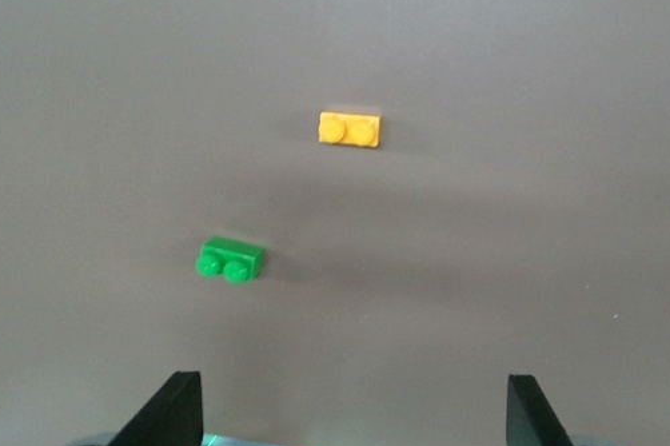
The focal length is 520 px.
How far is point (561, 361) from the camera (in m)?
0.635
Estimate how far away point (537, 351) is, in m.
0.634
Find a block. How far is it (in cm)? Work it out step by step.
Location: (227, 257)
Opposite edges: (200, 253), (259, 267)
Size in pixels = √((259 - 200)² + (267 - 253)²) = 61 px
Actual size ≈ 6.8 cm
Distance from the camera = focal length × actual size / size in pixels = 520 × 6.8 / 61 = 58.0 cm
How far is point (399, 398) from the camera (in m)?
0.659
